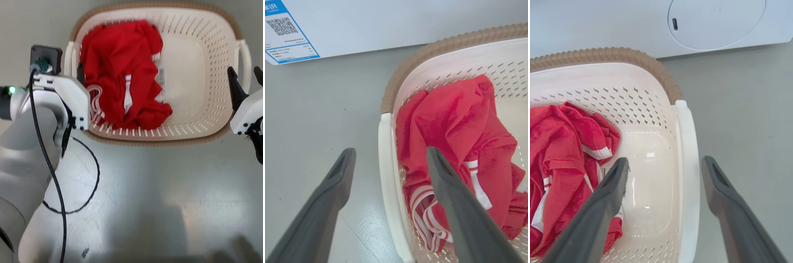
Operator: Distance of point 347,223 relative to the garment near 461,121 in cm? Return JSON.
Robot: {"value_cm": 22}
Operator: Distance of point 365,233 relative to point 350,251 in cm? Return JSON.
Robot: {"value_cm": 4}
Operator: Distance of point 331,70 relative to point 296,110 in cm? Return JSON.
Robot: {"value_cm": 9}
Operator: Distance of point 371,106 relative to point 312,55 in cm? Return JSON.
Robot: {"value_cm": 11}
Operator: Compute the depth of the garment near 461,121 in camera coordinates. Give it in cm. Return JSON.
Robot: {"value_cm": 19}
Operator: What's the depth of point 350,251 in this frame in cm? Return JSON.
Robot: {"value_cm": 26}
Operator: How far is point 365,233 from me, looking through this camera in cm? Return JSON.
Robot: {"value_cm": 27}
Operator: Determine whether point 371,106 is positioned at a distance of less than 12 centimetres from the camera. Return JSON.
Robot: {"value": false}
